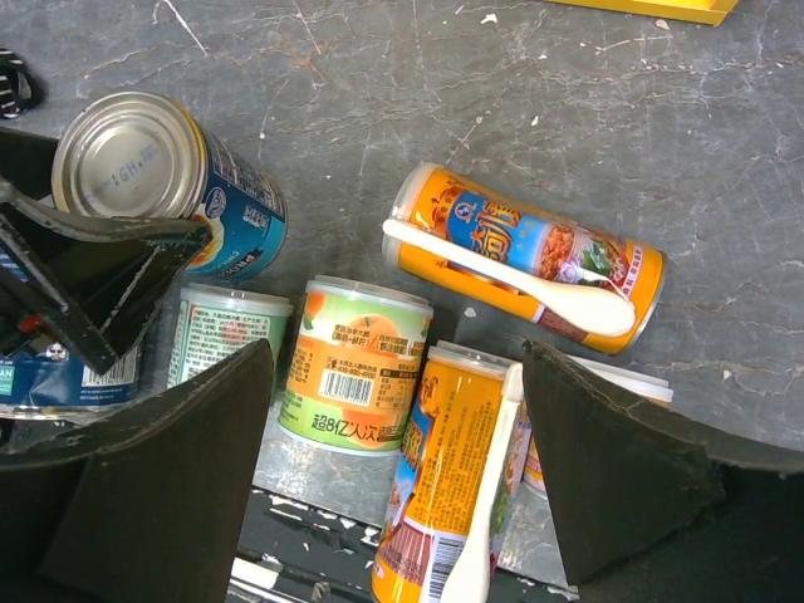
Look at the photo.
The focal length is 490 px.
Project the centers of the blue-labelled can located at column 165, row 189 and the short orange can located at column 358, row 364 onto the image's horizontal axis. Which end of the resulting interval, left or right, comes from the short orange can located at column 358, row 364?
right
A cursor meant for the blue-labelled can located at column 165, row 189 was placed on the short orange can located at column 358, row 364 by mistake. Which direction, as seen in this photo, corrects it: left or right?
left
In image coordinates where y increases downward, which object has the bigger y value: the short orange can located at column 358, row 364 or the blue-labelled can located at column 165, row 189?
the short orange can
